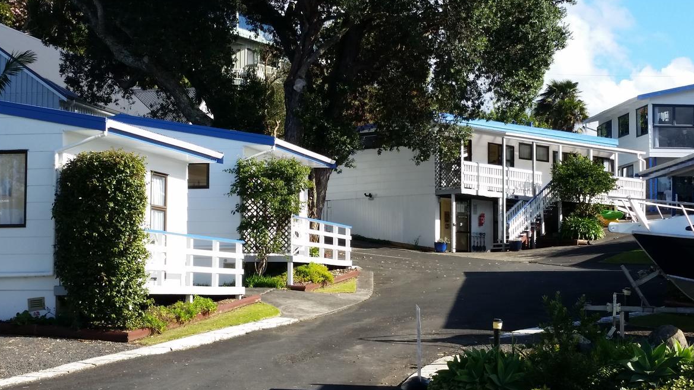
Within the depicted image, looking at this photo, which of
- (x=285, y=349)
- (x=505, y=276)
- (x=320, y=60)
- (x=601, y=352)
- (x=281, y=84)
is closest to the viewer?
(x=601, y=352)

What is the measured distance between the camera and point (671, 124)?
40.0m

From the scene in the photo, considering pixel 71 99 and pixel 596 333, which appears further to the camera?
pixel 71 99

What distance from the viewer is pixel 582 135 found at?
36801 millimetres

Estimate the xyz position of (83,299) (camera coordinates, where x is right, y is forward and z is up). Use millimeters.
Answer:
(-4355, 13076, -1728)

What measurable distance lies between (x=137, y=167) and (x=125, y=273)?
5.81 feet

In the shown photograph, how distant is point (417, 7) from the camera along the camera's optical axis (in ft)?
76.8

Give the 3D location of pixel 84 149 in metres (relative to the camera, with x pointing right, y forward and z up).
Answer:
(-4.76, 14.36, 0.82)

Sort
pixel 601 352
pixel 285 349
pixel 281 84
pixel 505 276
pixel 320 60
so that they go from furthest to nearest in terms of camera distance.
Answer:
pixel 281 84 > pixel 320 60 > pixel 505 276 > pixel 285 349 > pixel 601 352

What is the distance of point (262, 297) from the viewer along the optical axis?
18.1m

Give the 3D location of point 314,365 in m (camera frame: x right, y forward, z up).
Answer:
(-0.47, 11.53, -2.50)

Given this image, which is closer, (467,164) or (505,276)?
(505,276)

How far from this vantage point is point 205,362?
1152 centimetres

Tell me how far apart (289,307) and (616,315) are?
22.5 ft

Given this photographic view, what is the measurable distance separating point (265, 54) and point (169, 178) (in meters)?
18.7

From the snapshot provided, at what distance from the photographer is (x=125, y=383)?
10.0 meters

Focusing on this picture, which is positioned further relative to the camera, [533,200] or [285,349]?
[533,200]

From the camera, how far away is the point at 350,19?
79.9 feet

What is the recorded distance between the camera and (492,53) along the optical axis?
24.7 meters

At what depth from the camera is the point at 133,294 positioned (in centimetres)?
1315

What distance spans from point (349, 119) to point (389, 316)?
12.4 m

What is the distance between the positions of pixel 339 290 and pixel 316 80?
1136 cm

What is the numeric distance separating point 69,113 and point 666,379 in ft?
33.8
